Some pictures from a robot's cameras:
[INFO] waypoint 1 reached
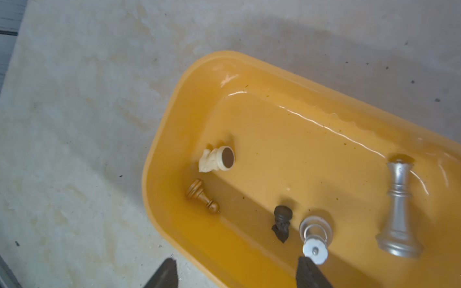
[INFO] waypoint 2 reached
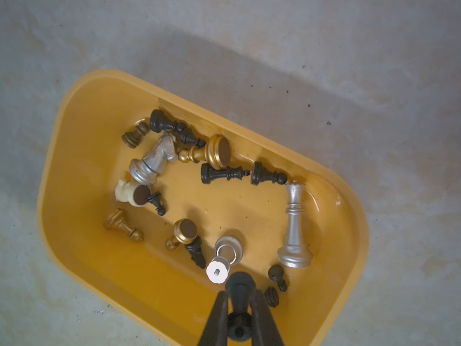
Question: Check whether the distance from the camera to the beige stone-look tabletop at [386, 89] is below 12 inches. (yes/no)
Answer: yes

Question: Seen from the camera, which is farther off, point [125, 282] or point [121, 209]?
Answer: point [121, 209]

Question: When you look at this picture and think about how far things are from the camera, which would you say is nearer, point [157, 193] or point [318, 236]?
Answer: point [318, 236]

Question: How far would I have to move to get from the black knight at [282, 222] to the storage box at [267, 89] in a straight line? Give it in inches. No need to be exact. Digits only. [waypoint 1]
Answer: 5

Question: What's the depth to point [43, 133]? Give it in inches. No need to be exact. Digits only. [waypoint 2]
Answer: 10

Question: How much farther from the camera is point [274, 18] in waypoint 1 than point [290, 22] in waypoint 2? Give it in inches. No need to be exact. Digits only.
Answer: 2

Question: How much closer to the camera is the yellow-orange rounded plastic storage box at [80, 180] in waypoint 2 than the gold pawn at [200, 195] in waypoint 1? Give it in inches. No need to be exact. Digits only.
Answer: 2

